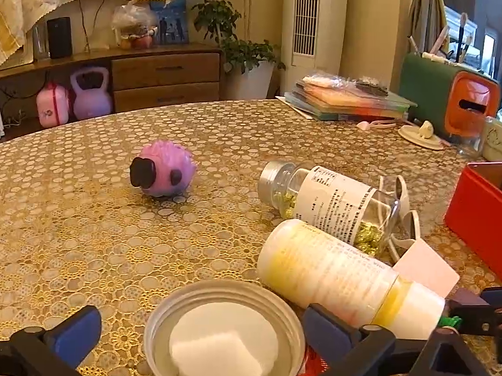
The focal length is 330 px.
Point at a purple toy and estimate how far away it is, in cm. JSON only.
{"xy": [165, 168], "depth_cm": 27.0}
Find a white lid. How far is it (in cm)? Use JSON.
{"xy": [419, 313], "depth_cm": 13.4}
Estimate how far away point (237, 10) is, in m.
1.459
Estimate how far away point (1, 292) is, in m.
0.201
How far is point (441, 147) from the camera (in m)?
0.445
